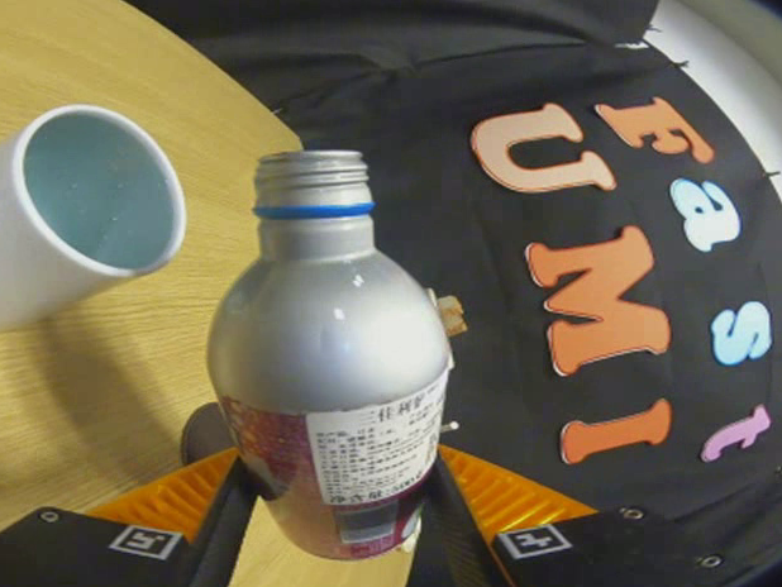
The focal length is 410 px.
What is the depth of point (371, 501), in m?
0.112
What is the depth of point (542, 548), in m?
0.063
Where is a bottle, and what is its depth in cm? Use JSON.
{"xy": [328, 343], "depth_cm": 9.1}
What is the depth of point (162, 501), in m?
0.097
